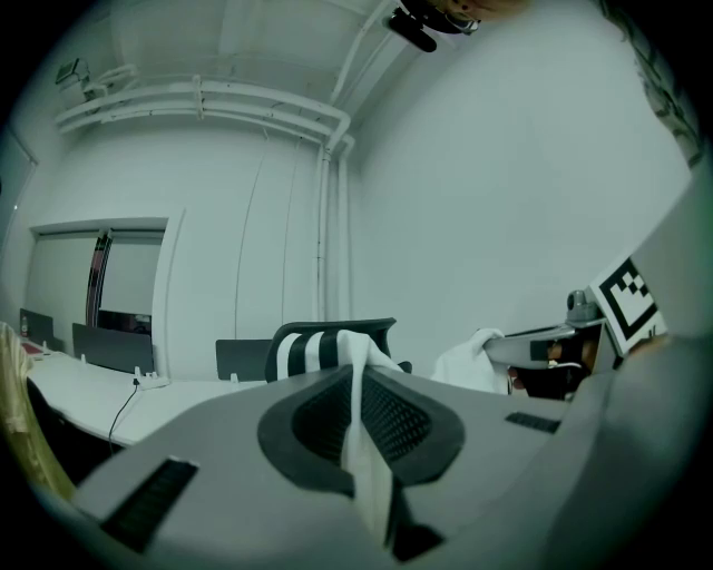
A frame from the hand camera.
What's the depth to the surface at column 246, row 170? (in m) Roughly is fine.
~1.05 metres

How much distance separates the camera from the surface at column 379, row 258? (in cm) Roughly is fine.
~132 centimetres

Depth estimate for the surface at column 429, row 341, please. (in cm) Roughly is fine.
~89 centimetres

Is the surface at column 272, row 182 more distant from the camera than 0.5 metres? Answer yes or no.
yes

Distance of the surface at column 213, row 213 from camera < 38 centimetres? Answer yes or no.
no

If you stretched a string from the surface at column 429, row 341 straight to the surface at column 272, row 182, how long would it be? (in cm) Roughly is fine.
~161 centimetres

